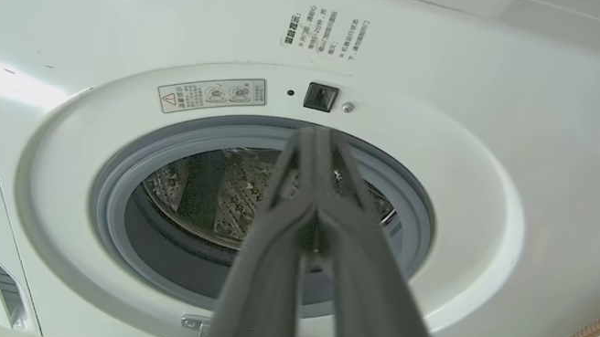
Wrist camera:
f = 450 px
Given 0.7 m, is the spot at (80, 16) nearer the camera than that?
Yes.
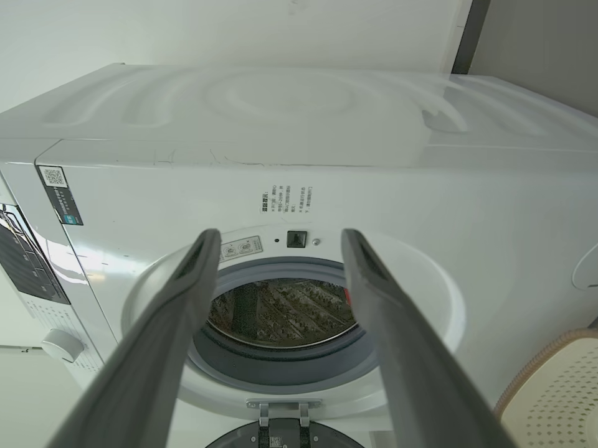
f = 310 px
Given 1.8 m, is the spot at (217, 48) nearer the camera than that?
Yes.
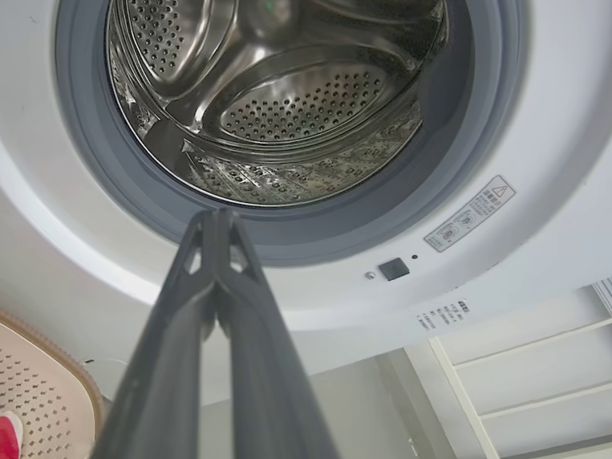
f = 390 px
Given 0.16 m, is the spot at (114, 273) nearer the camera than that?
No.
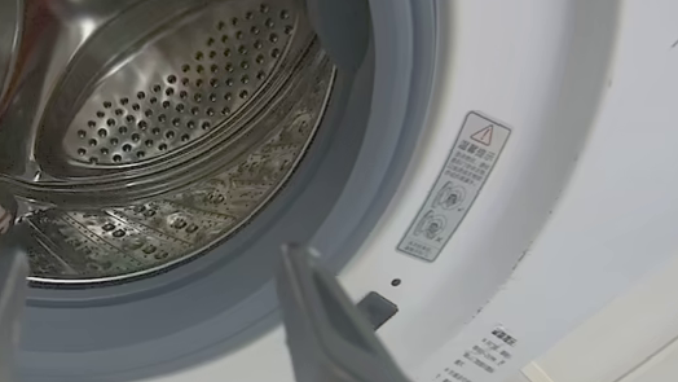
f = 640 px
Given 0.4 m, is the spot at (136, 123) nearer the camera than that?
No.
